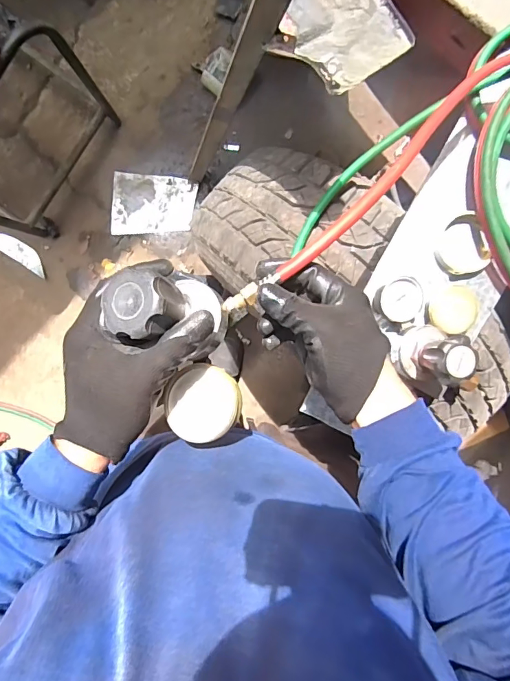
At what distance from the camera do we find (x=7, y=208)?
1.377 meters

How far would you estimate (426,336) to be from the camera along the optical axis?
1.882 ft

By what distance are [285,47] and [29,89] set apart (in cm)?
118.9

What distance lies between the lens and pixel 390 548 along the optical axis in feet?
1.216

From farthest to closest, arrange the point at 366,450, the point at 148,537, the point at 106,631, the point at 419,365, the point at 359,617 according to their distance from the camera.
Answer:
the point at 419,365, the point at 366,450, the point at 148,537, the point at 359,617, the point at 106,631

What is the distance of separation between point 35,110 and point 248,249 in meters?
1.127

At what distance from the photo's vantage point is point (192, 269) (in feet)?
4.629

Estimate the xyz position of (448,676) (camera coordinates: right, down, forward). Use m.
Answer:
(0.107, 0.186, 0.242)

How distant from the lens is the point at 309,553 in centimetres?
29.0

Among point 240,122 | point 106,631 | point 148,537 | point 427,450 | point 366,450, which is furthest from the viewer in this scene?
point 240,122

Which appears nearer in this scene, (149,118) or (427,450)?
(427,450)

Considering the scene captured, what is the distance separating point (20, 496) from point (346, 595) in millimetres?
239

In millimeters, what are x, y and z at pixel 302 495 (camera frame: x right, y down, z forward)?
(38, 126, 356)

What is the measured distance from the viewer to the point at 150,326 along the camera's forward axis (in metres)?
0.325

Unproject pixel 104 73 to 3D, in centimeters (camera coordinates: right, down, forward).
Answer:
(-46.7, -83.0, 136.0)

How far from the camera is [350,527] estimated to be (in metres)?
0.328

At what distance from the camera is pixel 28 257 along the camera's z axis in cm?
141.3

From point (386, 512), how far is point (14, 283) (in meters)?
1.424

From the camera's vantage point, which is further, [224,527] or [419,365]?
[419,365]

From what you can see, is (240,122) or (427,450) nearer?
(427,450)

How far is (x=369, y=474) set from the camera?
372 millimetres

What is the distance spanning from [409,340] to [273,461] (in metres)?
0.272

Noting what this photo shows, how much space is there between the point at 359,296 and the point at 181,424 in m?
0.201
